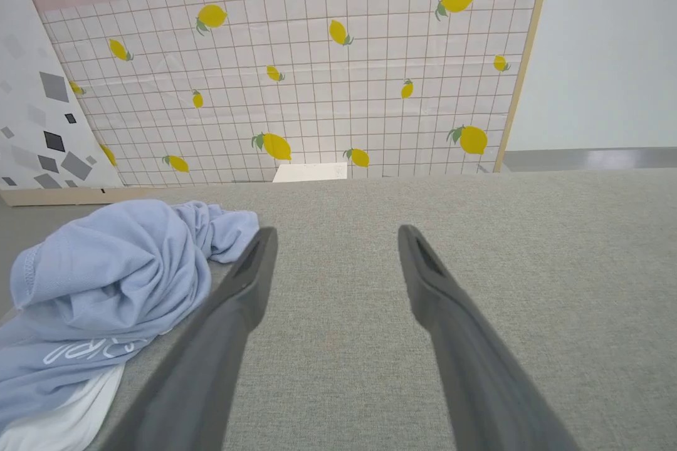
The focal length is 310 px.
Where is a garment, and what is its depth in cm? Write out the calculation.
Location: (113, 269)
Edges: (12, 266), (126, 362)
Span in pixels = √((126 − 12)² + (362 − 266)²) = 149 px
Actual span ≈ 10.8 cm
Distance = focal length × actual span ÷ span in pixels = 310 × 10.8 ÷ 149 = 22.5 cm
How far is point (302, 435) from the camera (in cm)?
18.7
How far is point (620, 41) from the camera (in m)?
0.866
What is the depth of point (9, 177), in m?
1.076
